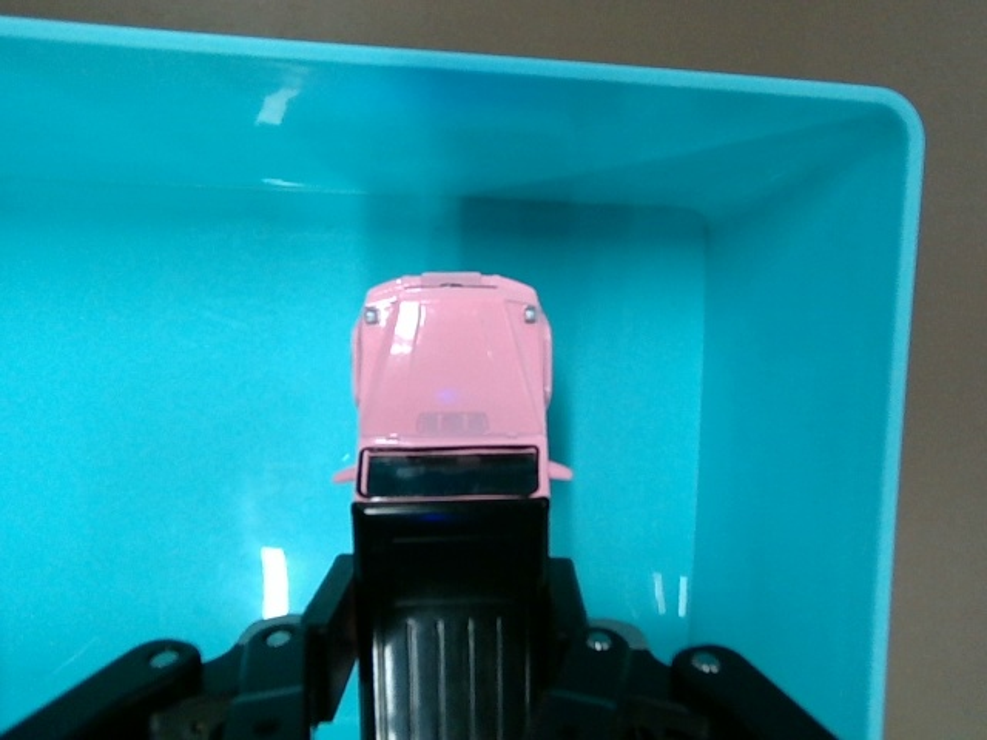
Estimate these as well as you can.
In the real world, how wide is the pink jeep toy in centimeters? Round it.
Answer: 5 centimetres
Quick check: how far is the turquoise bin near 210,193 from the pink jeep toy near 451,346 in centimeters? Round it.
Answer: 15 centimetres
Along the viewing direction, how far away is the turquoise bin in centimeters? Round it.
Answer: 24 centimetres
